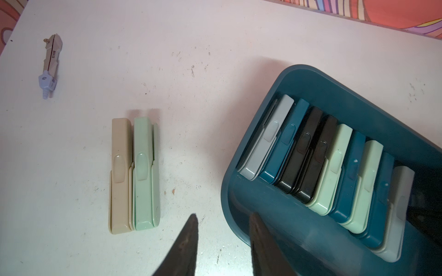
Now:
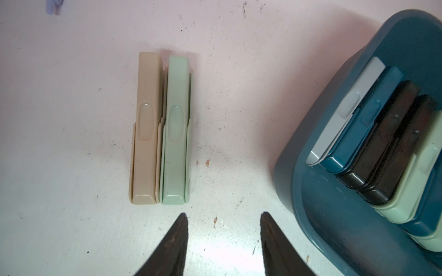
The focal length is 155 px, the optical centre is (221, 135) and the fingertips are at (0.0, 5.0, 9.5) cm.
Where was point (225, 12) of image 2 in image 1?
[178, 75]
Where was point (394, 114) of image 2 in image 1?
[306, 132]
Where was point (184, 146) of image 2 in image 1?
[150, 182]
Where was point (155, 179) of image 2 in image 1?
[128, 211]
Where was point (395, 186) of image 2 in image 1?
[314, 186]
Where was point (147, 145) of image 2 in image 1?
[121, 185]
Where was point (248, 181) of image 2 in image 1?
[207, 201]
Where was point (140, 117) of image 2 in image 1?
[114, 166]
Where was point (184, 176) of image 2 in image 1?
[151, 205]
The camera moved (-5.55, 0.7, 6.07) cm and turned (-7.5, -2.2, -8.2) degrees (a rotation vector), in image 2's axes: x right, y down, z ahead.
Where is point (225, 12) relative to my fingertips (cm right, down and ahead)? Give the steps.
Match in image 1: (178, 75)
Lens distortion: small, but non-square pixels can throw off triangulation
Depth by eye ≈ 20.8 cm
Right of the camera ≈ 0.6 cm
Down from the camera ≈ -15.5 cm
From the fingertips = (right, down, depth) - fingertips = (0.6, -15.5, 20.8) - (0.0, 5.0, 9.5) = (0.6, -20.5, 11.3) cm
Between the fingers? no
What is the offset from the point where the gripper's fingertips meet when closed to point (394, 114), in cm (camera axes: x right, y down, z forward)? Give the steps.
Match in image 1: (306, 132)
Lens distortion: small
Without the rotation = (306, 132) rotated by (7.5, 2.2, 8.2) degrees = (315, 124)
Parallax in x = 315 - 394 = -79 px
Pixels from centre = 315 - 221 = 94 px
Depth = (focal length · move right - pixels from centre · move ahead) / parallax = (155 · (-5.55) - 94 · 6.07) / (-79) = (-860.25 - 570.58) / (-79) = -1430.83 / (-79) = 18.1 cm
Right of the camera = (x - centre x) · depth / focal length = (394 - 221) · 18.1 / 155 = 20.2 cm
Down from the camera = (y - centre y) · depth / focal length = (114 - 135) · 18.1 / 155 = -2.5 cm
From the fingertips = (right, down, depth) - fingertips = (20.2, -2.5, 18.1) - (0.0, 5.0, 9.5) = (20.2, -7.5, 8.6) cm
Between the fingers? no
